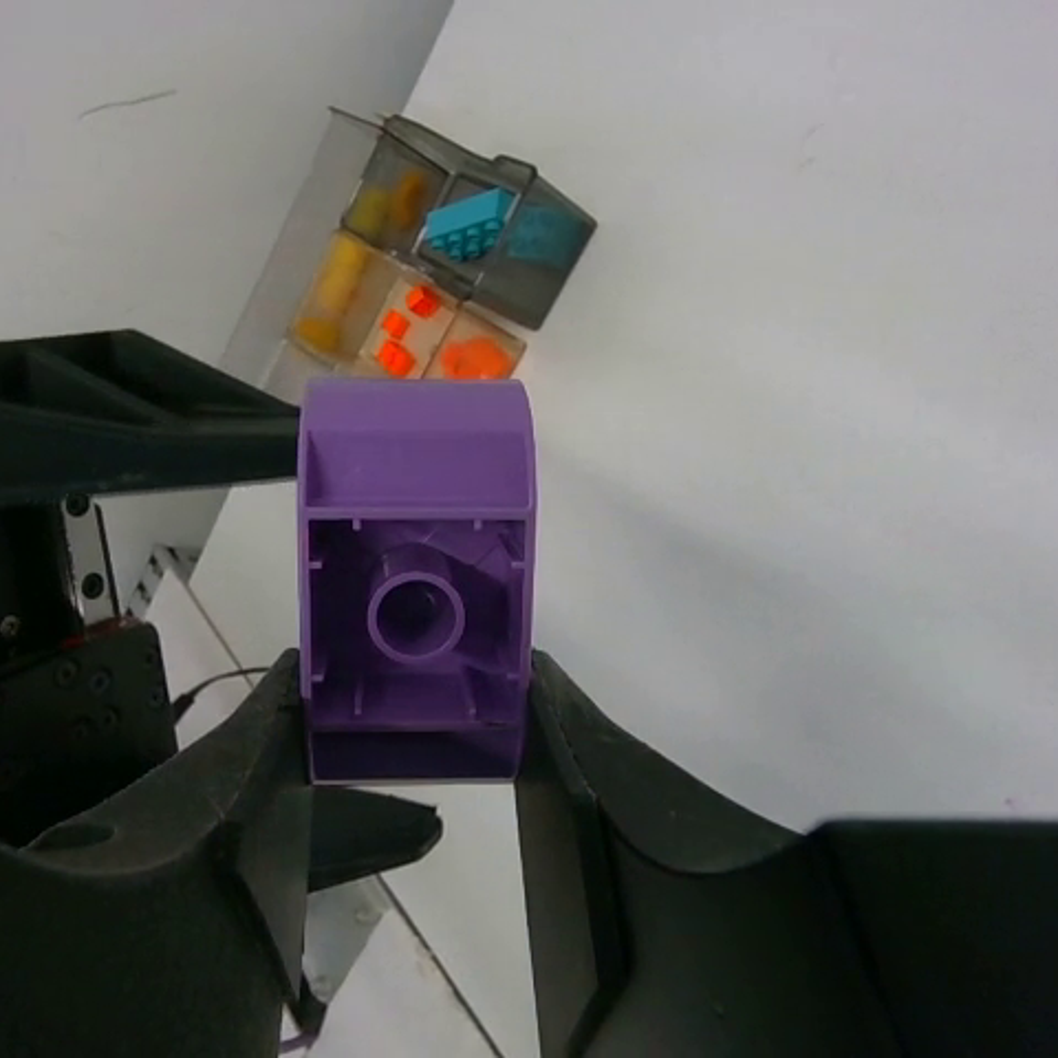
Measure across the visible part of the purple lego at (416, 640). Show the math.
Physical span ~ 5.9 cm
Endpoints: (416, 384), (416, 779)
Apparent span = 779 - 384 = 395 px
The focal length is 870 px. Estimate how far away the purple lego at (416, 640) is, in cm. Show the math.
Depth = focal length * physical span / apparent span = 870 * 5.9 / 395 = 13.0 cm
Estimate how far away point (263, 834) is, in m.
0.086
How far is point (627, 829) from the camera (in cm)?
7.3
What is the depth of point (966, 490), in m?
0.343
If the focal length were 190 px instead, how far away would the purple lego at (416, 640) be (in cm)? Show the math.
Depth = focal length * physical span / apparent span = 190 * 5.9 / 395 = 2.8 cm
